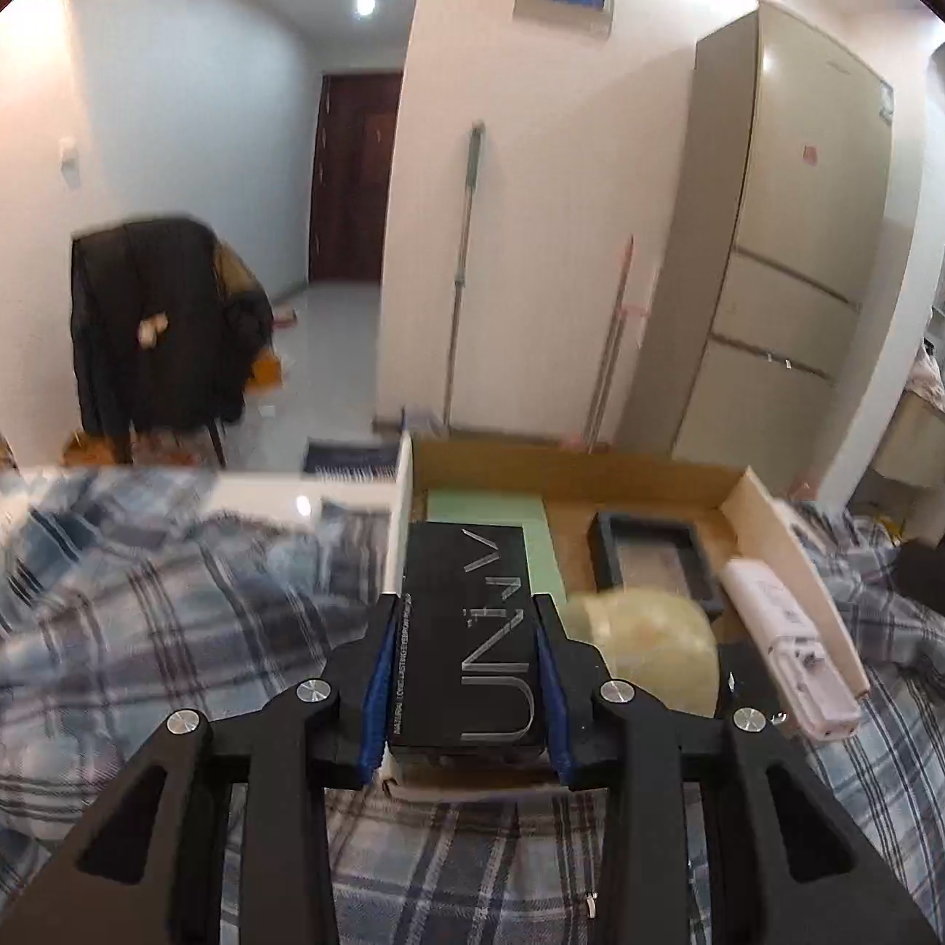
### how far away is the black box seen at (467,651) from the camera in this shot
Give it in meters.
0.098 meters.

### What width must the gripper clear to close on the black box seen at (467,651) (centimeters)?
3.2 centimeters.

